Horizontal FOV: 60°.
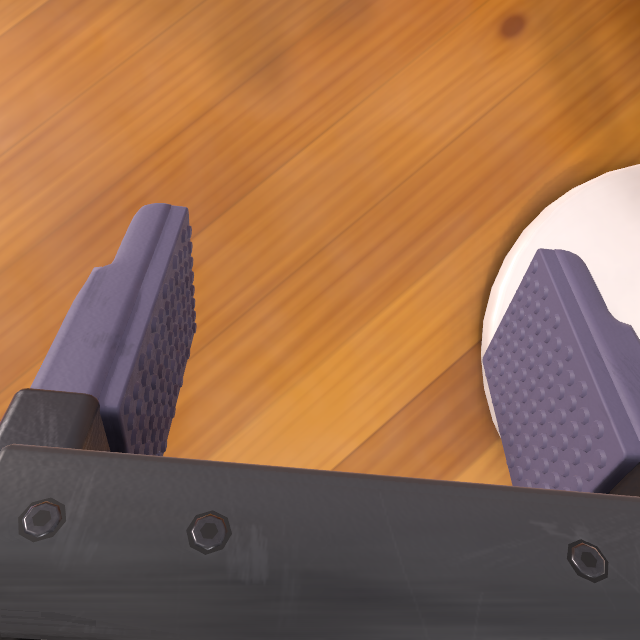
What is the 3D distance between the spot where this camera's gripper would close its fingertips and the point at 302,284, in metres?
0.164

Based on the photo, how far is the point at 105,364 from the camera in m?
0.082

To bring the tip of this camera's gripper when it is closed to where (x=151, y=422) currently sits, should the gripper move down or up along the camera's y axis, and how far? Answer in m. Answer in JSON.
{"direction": "down", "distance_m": 0.025}

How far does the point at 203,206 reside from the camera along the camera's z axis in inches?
11.44

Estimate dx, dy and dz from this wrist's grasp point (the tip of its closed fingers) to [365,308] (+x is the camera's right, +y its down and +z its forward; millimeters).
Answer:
(17, 1, 166)

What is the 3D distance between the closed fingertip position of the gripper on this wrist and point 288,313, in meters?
0.164

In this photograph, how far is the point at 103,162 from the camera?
0.287 m

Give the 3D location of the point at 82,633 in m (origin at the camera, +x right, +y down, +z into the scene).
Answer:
(-0.023, 0.030, 0.053)

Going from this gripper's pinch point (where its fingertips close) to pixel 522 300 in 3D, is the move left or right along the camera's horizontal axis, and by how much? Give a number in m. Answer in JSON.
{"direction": "right", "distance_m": 0.038}

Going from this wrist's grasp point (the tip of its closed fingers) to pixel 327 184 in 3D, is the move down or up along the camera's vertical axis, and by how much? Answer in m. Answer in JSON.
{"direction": "up", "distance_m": 0.066}

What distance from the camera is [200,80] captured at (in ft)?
0.958

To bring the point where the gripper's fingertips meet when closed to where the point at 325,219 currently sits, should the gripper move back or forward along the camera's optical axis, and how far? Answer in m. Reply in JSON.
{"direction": "forward", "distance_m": 0.165}

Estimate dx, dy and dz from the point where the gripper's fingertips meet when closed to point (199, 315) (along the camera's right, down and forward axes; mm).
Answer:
(-71, 4, 158)

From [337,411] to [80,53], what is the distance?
9.06 inches

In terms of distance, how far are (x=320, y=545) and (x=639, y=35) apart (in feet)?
1.195

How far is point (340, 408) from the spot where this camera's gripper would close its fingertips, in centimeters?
17.2

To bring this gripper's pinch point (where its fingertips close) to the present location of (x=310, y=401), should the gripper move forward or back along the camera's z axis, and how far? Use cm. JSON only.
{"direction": "forward", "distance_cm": 16.2}

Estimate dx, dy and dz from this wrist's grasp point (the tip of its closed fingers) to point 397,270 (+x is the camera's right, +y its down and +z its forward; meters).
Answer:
(0.034, -0.020, 0.168)

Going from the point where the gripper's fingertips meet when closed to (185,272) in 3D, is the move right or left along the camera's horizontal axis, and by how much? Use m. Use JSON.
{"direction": "left", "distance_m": 0.036}

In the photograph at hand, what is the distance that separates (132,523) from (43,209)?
0.266 metres
